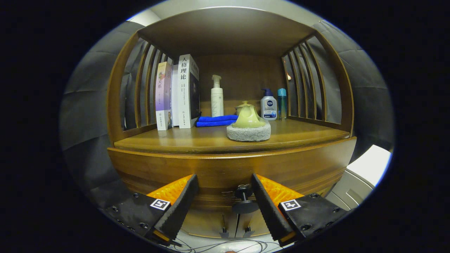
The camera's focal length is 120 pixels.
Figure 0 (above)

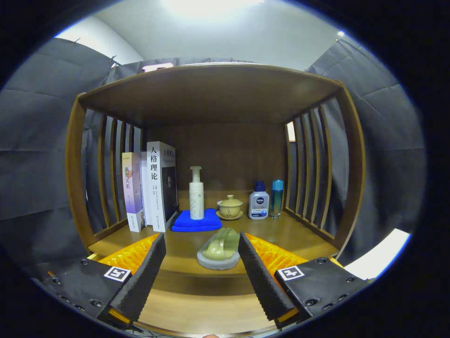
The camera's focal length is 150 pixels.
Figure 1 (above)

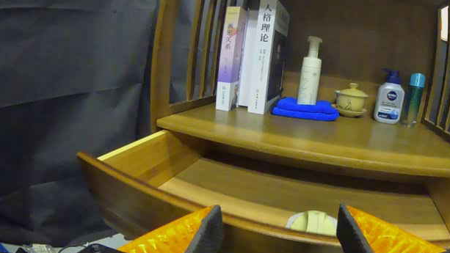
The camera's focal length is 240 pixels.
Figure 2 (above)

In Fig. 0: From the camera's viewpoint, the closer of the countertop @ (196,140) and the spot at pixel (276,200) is the spot at pixel (276,200).
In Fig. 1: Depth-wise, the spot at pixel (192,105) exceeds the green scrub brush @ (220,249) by 13.2 centimetres.
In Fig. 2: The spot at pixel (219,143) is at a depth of 53.3 centimetres.
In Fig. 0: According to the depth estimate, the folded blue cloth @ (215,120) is 33.5 centimetres from the camera.
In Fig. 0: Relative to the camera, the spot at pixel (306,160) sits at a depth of 13.2 centimetres.
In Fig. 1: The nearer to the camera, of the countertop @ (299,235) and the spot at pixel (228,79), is the spot at pixel (228,79).
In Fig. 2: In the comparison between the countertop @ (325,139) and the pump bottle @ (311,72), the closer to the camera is the countertop.
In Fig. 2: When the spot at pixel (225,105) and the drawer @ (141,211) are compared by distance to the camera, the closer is the drawer @ (141,211).
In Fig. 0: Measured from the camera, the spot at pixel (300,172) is 13.5 centimetres away.
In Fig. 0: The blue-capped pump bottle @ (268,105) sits 39.8 centimetres from the camera.
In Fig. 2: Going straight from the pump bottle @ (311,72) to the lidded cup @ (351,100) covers 11.5 centimetres.
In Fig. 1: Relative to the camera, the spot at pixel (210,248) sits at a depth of 22.8 centimetres.
